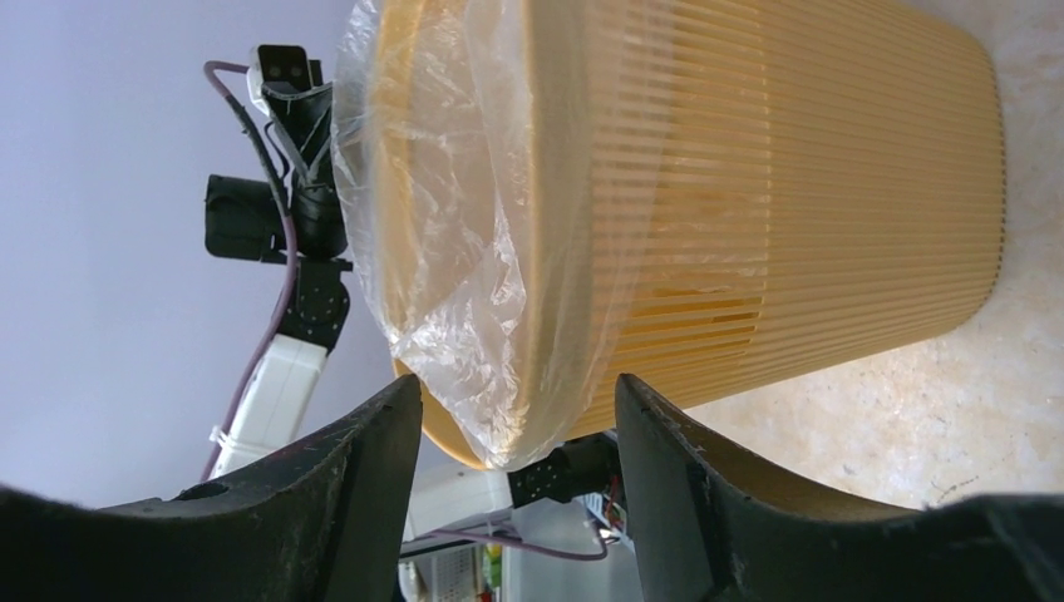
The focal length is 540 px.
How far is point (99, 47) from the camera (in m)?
0.65
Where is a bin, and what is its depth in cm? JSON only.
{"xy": [725, 157], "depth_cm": 20.3}
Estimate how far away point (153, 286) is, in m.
0.71
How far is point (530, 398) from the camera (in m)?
0.17
